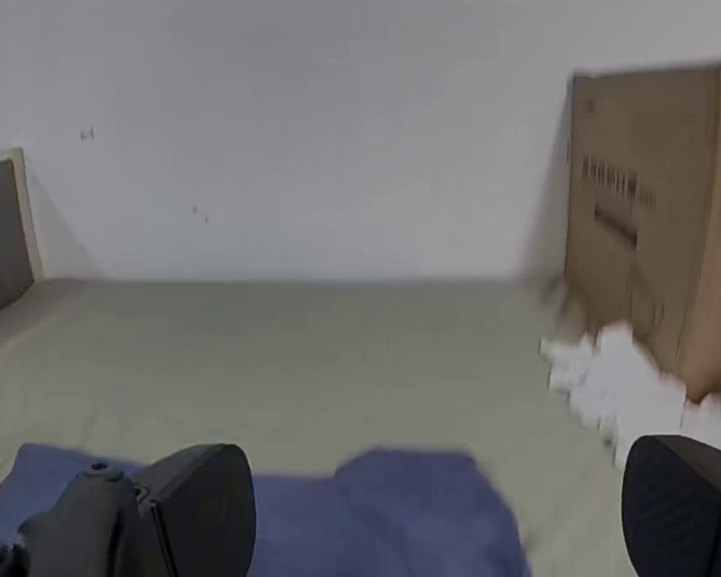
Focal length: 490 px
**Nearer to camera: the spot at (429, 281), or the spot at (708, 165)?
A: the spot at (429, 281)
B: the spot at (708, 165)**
B: the spot at (708, 165)

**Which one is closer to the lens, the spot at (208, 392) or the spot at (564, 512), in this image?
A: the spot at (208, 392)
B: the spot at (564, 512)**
B: the spot at (564, 512)

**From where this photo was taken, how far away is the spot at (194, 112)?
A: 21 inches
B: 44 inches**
B: 44 inches

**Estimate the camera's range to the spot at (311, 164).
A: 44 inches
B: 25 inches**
A: 44 inches

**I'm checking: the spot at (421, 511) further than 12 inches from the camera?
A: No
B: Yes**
B: Yes

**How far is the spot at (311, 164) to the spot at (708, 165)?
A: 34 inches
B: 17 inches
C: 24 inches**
A: 34 inches

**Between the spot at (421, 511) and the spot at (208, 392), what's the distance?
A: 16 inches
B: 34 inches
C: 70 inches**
A: 16 inches

